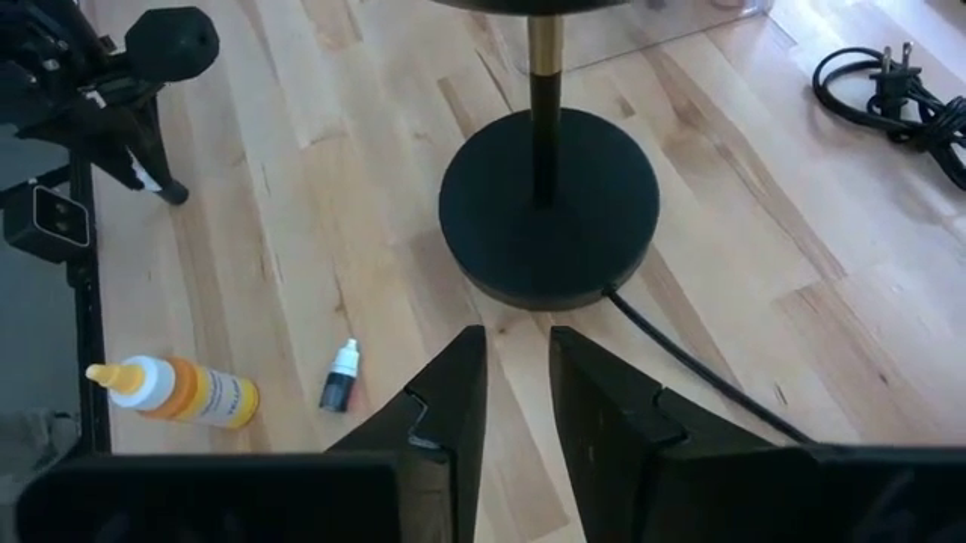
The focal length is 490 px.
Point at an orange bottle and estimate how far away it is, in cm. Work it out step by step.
Position in the image: (166, 386)
Edges: (168, 418), (176, 358)
Size in the image = sqrt((176 - 168)^2 + (418 - 358)^2) = 61 px
True size ≈ 3.3 cm
Distance = focal length * true size / size in the image = 490 * 3.3 / 61 = 26.5 cm
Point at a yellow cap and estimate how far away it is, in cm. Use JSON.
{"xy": [123, 377], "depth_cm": 24.5}
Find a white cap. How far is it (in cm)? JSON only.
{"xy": [347, 359], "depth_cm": 32.8}
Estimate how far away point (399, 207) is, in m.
0.383
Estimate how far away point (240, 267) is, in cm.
38.2
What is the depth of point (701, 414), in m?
0.069
